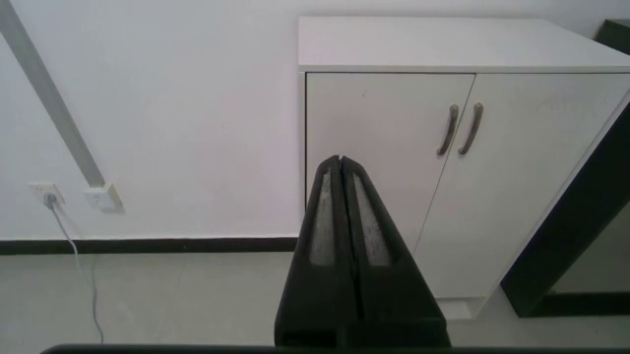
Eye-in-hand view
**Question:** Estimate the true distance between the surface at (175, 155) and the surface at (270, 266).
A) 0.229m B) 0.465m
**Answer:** B

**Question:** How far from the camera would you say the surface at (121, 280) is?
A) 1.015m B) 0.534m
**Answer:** A

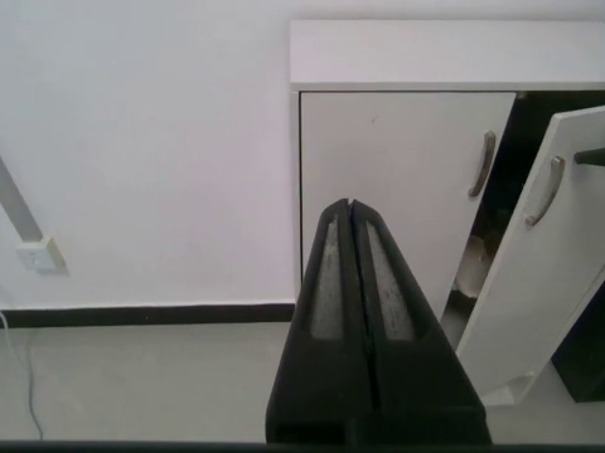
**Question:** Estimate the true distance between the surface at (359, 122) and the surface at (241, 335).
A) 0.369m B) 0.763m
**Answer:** B

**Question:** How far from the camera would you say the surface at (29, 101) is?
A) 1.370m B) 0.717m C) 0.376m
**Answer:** B

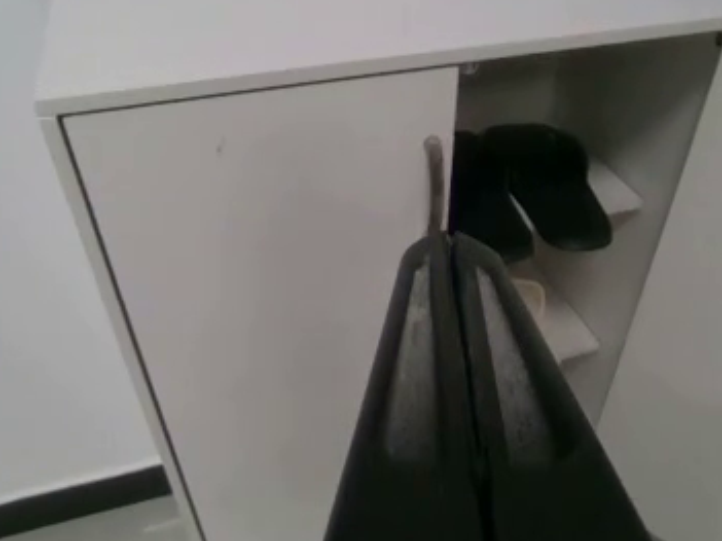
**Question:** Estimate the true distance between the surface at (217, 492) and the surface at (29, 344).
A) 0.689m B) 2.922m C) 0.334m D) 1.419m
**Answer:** C

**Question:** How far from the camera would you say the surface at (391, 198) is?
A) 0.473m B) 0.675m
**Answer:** A

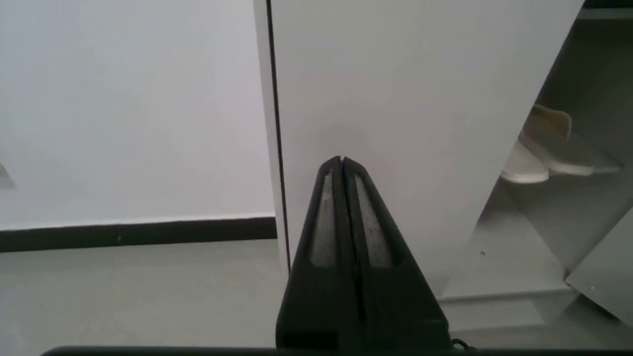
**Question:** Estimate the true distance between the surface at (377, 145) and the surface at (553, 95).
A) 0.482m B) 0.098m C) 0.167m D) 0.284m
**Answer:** A

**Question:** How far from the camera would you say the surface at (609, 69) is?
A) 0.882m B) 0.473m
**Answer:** B

